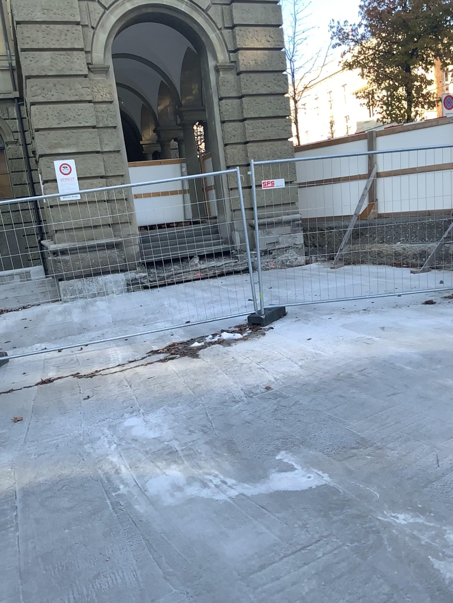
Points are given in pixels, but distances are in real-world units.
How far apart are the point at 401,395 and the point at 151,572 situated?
2.18 m

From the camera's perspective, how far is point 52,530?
2.62 m

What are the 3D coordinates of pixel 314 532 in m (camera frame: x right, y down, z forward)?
(0.41, 1.09, 2.31)

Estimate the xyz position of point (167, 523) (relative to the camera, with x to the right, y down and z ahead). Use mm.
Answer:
(-293, 1154, 2533)

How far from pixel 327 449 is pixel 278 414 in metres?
0.66

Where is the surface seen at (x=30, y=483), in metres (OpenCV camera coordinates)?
(-1.22, 1.18, 3.15)

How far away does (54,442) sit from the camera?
3.68 m

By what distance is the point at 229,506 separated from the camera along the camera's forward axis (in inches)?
102

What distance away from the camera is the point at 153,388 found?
14.9 feet

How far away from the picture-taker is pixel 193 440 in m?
3.41

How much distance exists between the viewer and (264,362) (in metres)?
4.77

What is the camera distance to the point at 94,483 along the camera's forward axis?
119 inches

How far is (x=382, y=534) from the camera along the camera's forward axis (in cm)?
222

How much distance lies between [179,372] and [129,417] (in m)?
1.04

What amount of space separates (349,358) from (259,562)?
2626 millimetres

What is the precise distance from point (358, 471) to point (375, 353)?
6.48 feet

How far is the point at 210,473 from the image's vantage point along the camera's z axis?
2951 mm
